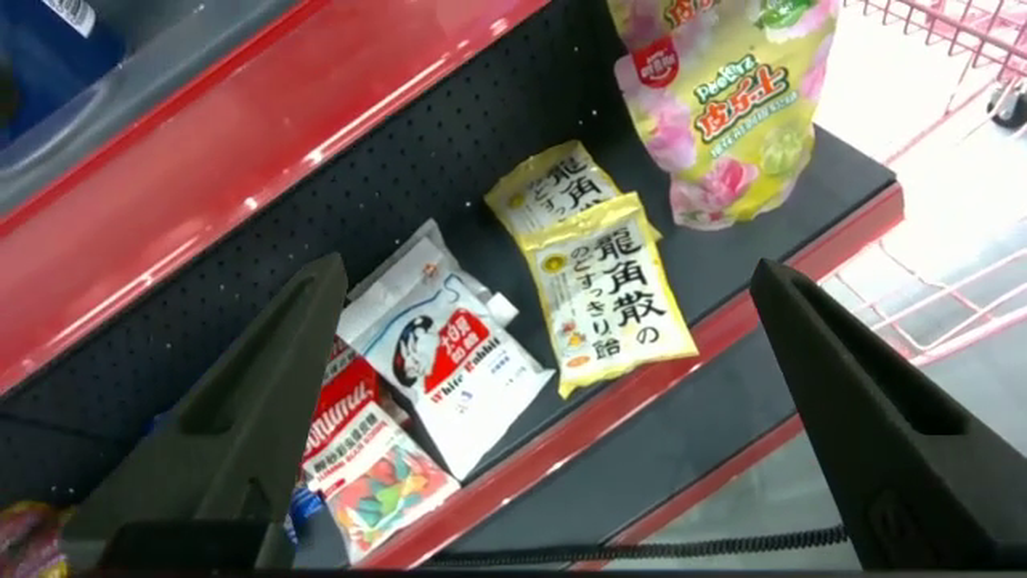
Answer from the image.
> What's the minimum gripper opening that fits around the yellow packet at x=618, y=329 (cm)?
12.1 centimetres wide.
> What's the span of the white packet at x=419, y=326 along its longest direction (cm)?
20.9 centimetres or so.
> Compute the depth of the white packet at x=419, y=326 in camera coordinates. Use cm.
Approximately 54.3 centimetres.
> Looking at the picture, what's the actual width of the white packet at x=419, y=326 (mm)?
118 millimetres or so.
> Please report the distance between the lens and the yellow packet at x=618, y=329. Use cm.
Depth: 49.6 centimetres.
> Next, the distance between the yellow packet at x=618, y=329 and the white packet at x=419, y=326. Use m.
Just about 0.199 metres.
